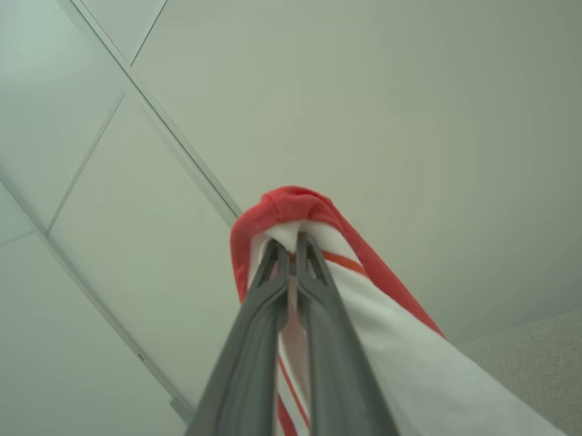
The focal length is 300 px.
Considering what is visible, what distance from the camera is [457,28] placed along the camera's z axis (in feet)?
1.542

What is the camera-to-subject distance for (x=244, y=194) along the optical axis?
704mm

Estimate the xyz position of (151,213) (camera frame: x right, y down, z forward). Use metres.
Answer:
(-0.383, -0.013, 0.807)

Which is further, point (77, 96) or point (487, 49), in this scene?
point (77, 96)

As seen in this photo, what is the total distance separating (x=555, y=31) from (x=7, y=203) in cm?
152.9

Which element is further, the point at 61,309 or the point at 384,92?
the point at 61,309

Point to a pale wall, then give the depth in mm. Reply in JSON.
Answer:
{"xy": [439, 120], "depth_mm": 524}

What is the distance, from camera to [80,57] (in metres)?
0.701

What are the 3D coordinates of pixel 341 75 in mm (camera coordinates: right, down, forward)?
(91, -261, 546)

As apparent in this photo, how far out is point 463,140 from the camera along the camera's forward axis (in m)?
0.523

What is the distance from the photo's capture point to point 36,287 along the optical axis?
38.57 inches

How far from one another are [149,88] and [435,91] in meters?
0.602

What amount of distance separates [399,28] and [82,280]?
3.965ft

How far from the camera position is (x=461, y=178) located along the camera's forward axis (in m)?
0.546

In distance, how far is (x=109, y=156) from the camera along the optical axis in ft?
2.554

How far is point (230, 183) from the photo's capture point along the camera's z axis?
0.702 meters

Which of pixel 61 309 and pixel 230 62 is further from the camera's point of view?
pixel 61 309

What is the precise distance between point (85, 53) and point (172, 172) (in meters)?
0.355
